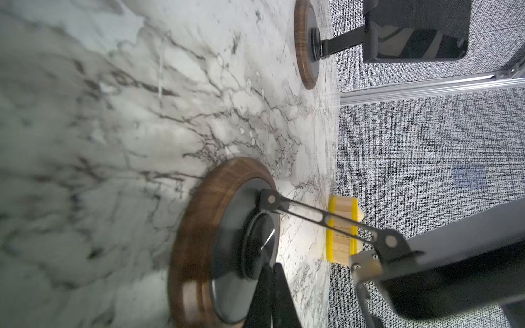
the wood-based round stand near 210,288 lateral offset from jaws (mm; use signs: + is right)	-23
